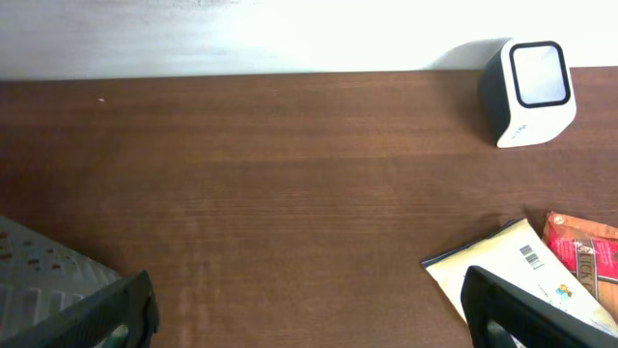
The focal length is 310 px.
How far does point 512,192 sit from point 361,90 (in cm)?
25.1

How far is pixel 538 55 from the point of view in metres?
0.396

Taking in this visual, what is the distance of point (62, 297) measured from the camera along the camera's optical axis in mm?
221

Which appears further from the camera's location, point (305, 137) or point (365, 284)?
point (305, 137)

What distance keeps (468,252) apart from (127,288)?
14.58 inches

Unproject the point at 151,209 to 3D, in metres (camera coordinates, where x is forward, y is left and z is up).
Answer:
(0.399, 0.204, -0.044)

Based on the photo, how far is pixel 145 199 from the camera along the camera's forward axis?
15.91 inches

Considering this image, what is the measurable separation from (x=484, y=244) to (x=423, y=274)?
0.079 meters

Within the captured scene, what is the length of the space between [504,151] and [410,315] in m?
0.263

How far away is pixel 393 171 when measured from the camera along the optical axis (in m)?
0.423

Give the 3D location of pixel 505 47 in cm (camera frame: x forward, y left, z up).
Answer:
(40.0, -25.1, 16.4)

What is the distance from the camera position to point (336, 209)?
1.316 feet

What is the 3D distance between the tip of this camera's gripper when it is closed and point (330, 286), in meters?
0.286

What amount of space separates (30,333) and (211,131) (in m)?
0.403

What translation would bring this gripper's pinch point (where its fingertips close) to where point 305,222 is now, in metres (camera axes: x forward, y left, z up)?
(0.299, 0.005, -0.026)

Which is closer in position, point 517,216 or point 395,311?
point 395,311

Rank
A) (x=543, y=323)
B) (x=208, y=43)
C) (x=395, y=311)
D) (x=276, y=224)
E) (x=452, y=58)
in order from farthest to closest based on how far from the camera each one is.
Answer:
1. (x=452, y=58)
2. (x=208, y=43)
3. (x=276, y=224)
4. (x=395, y=311)
5. (x=543, y=323)

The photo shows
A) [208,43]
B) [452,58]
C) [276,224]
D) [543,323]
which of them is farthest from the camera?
[452,58]

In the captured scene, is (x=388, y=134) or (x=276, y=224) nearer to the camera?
(x=276, y=224)

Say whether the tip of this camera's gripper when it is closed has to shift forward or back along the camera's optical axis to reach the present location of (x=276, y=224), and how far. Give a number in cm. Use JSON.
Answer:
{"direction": "forward", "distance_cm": 29.7}

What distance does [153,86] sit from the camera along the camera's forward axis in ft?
1.560

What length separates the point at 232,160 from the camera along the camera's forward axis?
0.427 meters

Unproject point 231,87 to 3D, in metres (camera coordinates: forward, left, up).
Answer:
(0.476, 0.121, 0.133)

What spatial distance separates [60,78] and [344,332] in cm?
55.1

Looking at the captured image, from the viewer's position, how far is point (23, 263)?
0.200 m

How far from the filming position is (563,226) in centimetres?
37.0

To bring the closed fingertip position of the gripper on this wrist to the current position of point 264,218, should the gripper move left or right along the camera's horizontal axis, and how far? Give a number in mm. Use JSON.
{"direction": "left", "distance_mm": 58}
